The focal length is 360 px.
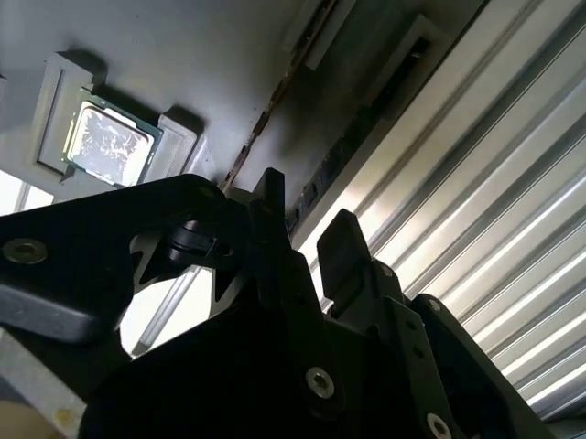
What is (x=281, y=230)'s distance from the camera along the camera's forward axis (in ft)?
0.343

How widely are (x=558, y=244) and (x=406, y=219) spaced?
88mm

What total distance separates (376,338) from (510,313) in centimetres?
18.0

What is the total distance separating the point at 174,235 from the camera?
95 millimetres

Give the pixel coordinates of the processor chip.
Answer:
(109,143)

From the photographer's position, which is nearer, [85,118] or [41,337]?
[41,337]

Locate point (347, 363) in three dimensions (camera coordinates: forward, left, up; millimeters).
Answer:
(77, -12, -31)

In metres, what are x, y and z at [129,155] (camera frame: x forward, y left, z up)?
(0.161, 0.073, 0.029)

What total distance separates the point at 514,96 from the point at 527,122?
0.59 inches

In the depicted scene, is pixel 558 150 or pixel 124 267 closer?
pixel 124 267

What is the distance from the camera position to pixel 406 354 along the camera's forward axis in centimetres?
7.8

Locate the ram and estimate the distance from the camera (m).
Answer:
(356,127), 0.160 m

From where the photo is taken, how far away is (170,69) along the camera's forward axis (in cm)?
15.4

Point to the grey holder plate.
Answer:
(229, 55)

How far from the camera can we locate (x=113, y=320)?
2.55 inches

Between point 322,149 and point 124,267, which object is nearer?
point 124,267

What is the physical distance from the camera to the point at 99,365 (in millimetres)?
62

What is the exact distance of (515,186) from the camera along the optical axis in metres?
0.184

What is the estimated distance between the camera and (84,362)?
6.1 centimetres

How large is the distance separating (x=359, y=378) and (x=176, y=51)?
0.143 metres
